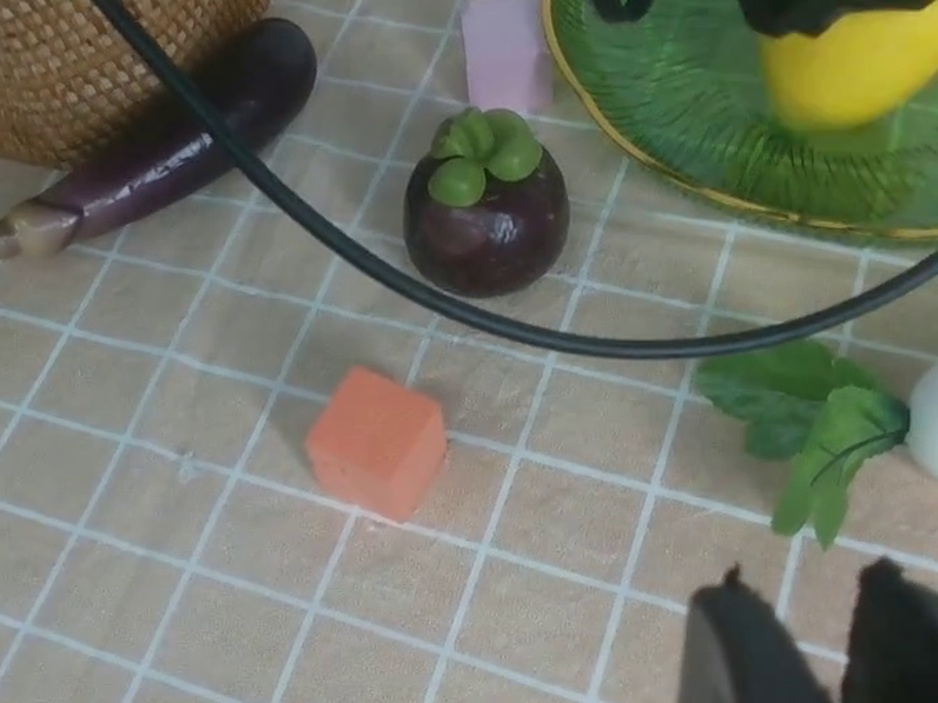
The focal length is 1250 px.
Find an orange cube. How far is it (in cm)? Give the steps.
Location: (377, 438)
Endpoints: (318, 419), (438, 471)
Apparent size = √((438 - 318)² + (471 - 419)²) = 131 px
Physical size ≈ 4.8 cm
Distance from the camera = focal length · physical size / apparent size = 1250 · 4.8 / 131 = 45.8 cm
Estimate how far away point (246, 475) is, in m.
0.47
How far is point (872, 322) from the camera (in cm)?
46.2
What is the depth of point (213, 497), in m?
0.47
